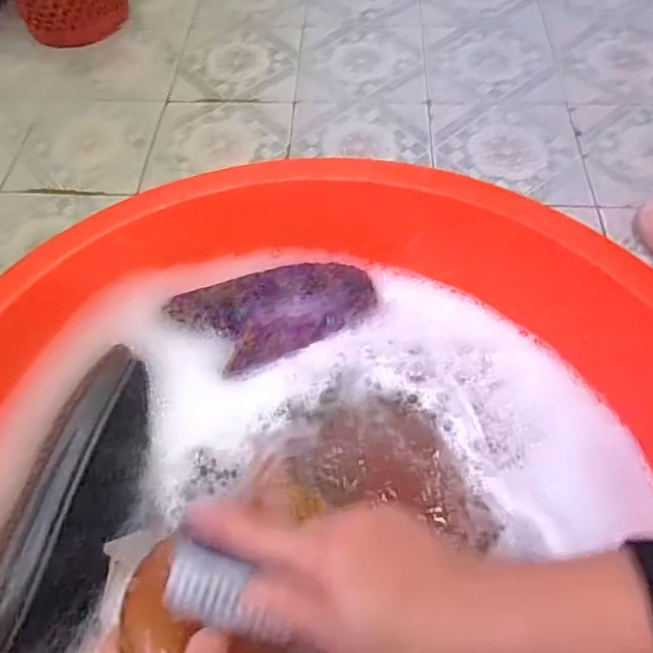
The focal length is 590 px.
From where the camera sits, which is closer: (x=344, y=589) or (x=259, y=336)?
(x=344, y=589)

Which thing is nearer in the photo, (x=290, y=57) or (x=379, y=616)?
(x=379, y=616)

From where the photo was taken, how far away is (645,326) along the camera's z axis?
507 millimetres

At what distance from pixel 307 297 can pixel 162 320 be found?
0.491 ft

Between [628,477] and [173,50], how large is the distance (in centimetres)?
91.8

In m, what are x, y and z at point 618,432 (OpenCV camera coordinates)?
(0.254, 0.090, 0.551)

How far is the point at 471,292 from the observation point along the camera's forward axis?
2.038ft

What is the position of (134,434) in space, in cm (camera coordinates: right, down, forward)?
(-16.8, 9.2, 50.9)

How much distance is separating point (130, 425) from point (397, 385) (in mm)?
248

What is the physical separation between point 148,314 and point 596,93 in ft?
2.464

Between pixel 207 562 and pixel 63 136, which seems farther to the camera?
pixel 63 136

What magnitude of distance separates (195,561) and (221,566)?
0.014m

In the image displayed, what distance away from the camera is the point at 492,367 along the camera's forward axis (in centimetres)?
58.5

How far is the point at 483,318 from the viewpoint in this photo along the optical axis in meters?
0.610

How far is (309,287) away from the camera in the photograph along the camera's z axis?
0.617 m

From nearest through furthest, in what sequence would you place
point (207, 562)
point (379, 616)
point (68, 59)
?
point (379, 616), point (207, 562), point (68, 59)

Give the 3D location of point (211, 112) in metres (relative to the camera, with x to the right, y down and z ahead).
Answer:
(-0.179, -0.333, 0.879)

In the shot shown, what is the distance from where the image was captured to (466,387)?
576 mm

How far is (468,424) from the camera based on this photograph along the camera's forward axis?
0.561m

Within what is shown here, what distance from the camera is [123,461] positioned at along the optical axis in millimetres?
496

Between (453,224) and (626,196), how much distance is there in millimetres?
327

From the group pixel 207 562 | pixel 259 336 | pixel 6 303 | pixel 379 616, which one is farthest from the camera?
pixel 259 336

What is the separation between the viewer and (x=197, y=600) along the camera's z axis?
31.4cm
